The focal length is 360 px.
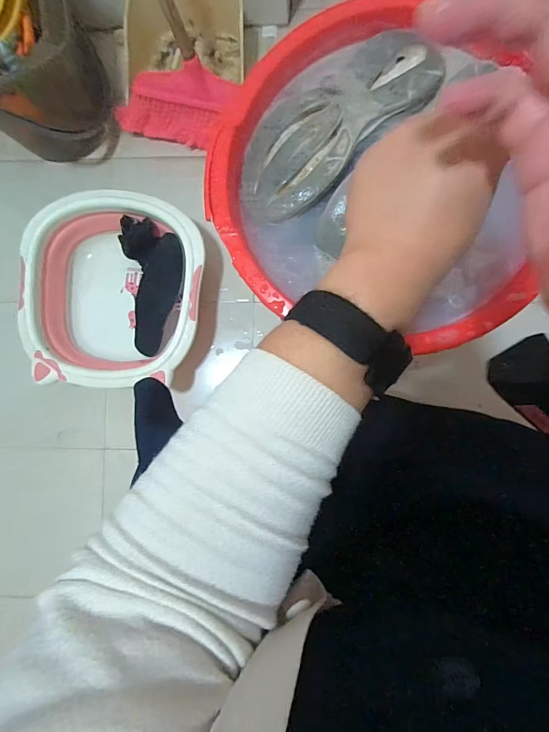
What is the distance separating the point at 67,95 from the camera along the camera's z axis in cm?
63.9

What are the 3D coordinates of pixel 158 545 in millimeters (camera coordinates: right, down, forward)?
(-56, 87, 175)

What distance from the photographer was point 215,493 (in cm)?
17.9

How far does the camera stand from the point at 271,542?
0.622ft

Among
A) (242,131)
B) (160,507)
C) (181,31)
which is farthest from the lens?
(181,31)

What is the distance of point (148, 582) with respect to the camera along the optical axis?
17.1 cm

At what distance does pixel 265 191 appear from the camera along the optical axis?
0.39 meters

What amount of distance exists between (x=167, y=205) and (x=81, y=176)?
0.26 m

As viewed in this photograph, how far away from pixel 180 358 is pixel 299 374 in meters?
0.49

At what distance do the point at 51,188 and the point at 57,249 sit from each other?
0.20 meters

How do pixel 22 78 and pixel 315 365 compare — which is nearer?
pixel 315 365

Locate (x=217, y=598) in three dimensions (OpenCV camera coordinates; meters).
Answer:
(-0.028, 0.114, 0.178)

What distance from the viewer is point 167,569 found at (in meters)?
0.17

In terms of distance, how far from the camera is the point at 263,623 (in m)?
0.20

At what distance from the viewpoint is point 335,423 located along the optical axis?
0.20 metres

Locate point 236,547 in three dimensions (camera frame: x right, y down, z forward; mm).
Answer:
(-19, 91, 182)

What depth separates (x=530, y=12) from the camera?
117 millimetres

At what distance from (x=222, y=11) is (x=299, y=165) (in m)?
0.58

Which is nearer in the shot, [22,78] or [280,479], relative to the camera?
[280,479]

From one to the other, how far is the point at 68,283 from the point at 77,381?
19.3 cm

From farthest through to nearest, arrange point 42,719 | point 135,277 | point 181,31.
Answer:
point 135,277
point 181,31
point 42,719

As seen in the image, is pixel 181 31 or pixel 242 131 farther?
pixel 181 31

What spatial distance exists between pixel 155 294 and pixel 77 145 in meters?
0.33
